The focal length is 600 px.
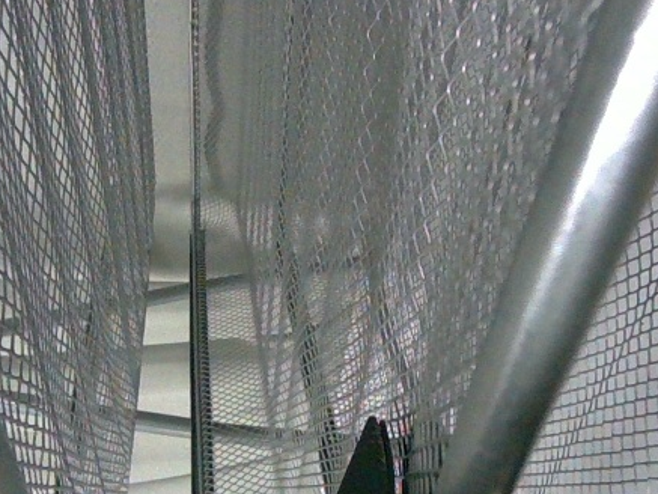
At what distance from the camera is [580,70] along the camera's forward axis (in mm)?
56

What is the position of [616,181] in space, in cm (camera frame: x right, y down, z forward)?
(2.6, -0.6, 5.5)

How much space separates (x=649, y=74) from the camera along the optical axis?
0.170ft

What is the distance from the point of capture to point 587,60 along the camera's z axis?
0.181ft

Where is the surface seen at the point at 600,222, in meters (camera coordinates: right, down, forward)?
(0.025, -0.002, 0.056)

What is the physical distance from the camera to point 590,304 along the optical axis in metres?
0.058

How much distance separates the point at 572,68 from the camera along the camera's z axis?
0.204 feet

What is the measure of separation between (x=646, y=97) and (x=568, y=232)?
0.013m

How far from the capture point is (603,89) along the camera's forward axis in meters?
0.054

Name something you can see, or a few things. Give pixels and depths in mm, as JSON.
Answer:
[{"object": "rack", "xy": [563, 271], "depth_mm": 57}]

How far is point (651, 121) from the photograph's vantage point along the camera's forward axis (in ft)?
0.173

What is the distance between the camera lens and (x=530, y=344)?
59mm
